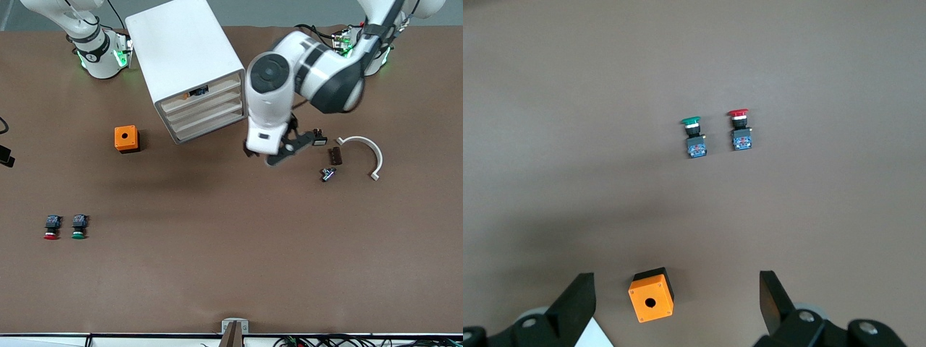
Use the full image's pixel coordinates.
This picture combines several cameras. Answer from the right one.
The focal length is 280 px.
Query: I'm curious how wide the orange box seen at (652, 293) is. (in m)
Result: About 0.087 meters
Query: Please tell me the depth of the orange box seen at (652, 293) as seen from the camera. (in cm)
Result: About 57.5 centimeters
